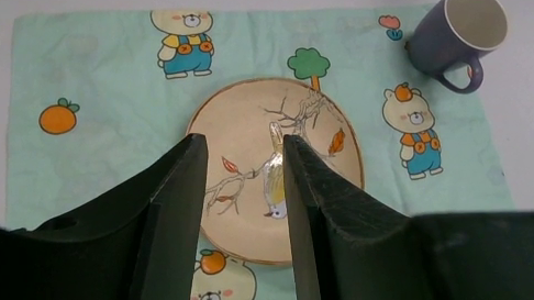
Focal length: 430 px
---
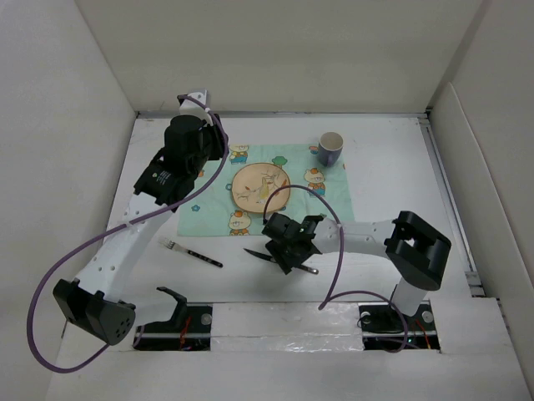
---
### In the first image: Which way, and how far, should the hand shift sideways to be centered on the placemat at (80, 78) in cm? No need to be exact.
left: 19 cm

